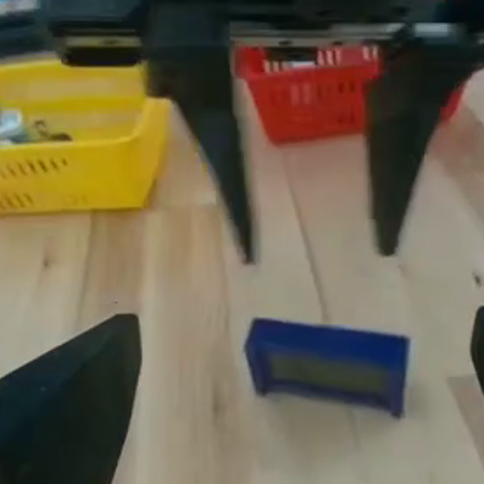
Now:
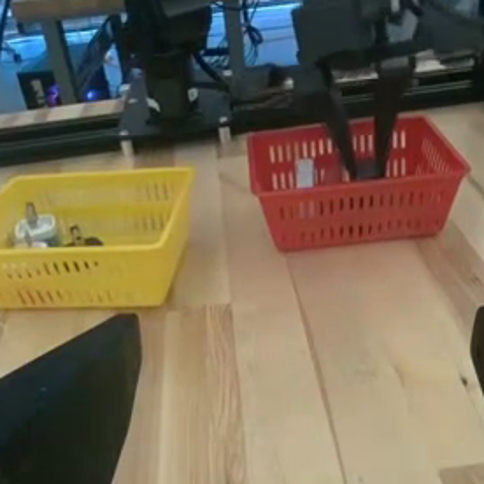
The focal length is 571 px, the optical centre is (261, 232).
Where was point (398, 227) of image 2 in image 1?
hidden
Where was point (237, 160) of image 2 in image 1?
hidden
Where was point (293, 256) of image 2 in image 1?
[287, 148]
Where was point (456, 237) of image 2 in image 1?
[470, 121]
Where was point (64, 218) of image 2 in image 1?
[31, 113]
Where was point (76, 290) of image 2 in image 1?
[46, 192]
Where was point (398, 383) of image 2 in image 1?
[404, 284]
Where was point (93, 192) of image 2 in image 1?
[62, 83]
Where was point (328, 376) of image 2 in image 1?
[326, 278]
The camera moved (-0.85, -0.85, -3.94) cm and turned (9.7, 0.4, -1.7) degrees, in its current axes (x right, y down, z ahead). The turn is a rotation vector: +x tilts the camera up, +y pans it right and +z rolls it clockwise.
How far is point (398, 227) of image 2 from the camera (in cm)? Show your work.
Match in image 1: hidden, so can't triangulate
Estimated depth ≈ 41.6 cm
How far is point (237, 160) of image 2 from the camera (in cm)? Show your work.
Match in image 1: hidden, so can't triangulate
Estimated depth ≈ 57.8 cm
